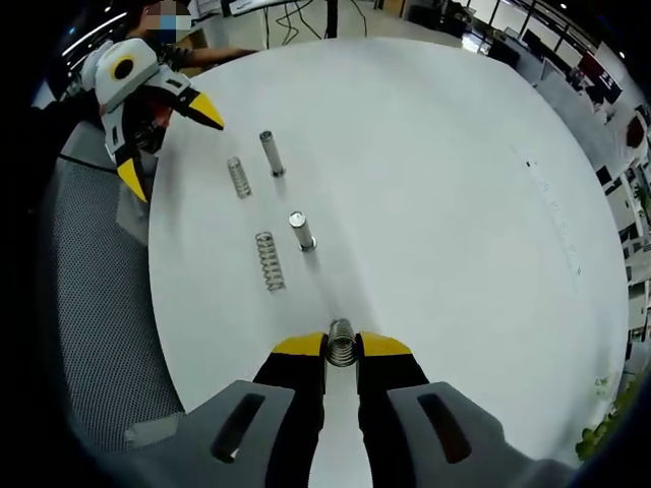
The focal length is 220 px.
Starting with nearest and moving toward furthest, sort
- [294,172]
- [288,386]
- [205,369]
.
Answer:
1. [288,386]
2. [205,369]
3. [294,172]

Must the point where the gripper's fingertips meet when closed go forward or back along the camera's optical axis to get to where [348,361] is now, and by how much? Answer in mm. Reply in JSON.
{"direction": "back", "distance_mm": 18}

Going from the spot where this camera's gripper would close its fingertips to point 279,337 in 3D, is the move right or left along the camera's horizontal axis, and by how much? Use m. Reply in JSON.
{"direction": "left", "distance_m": 0.051}

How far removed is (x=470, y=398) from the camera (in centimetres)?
14.0

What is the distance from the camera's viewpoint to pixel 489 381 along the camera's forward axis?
14.4cm

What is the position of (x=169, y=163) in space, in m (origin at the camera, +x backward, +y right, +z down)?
(-0.237, -0.246, -0.118)

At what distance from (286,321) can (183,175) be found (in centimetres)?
23.1

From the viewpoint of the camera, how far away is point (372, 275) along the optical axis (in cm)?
18.6

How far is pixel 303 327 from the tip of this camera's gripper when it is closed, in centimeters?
5.5

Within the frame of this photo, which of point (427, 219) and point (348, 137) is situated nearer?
point (427, 219)

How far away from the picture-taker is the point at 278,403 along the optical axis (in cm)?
4.9

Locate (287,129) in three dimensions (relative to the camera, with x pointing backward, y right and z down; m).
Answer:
(-0.244, -0.059, -0.144)

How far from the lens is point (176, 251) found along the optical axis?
0.636ft

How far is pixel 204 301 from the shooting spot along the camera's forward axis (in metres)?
0.177

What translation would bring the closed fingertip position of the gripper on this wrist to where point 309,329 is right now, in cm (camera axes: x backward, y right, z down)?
(-4.5, -2.4, 1.3)

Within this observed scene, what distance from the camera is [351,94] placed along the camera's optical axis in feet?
0.889

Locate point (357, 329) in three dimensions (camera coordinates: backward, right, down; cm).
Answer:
(-17.0, 2.0, 7.4)

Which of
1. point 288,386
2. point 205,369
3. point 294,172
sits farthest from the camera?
point 294,172

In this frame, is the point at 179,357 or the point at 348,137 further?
the point at 348,137

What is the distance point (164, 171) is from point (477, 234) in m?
0.420

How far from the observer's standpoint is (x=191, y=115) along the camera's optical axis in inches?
6.04

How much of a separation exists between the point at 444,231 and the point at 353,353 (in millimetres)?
154

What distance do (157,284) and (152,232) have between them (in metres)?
0.071

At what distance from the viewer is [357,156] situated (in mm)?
229

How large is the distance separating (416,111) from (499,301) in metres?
0.278

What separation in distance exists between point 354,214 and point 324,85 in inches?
9.39

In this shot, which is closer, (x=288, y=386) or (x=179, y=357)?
(x=288, y=386)
